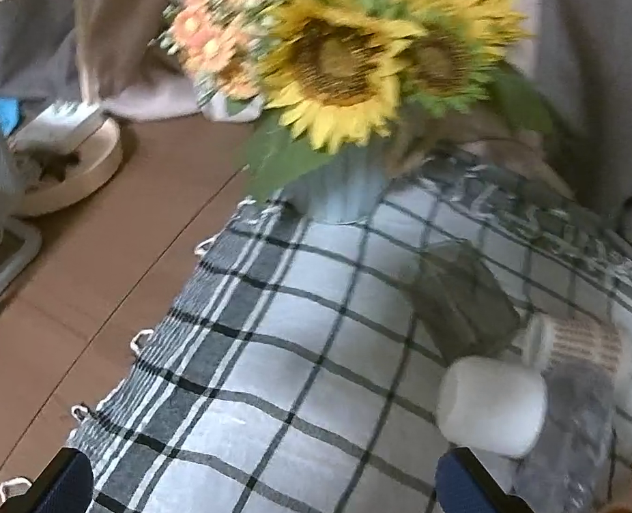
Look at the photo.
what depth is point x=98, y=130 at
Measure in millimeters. 457 mm
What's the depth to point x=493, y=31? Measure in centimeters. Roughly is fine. 27 cm
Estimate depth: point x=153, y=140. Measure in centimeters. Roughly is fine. 50 cm
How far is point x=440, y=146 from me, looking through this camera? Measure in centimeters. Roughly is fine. 47 cm
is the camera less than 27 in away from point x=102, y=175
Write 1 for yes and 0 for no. 1
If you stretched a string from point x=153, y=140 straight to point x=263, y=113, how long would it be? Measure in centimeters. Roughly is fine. 27 cm
